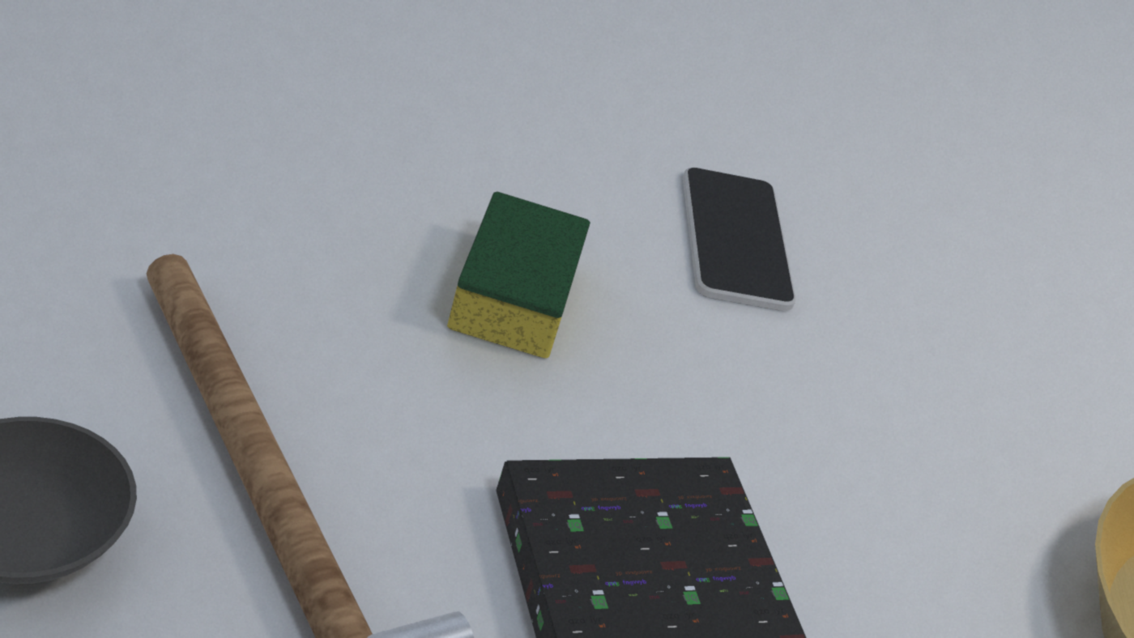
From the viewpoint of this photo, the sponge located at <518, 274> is 94.5 centimetres away.
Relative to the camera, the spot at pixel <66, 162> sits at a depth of 98.8 centimetres.
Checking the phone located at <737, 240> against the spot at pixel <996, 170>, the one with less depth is the phone located at <737, 240>.
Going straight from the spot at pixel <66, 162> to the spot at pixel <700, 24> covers 56.8 centimetres.
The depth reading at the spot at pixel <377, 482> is 84.5 centimetres.
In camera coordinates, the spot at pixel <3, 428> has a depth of 77.6 centimetres.
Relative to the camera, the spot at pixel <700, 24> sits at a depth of 132.5 centimetres.
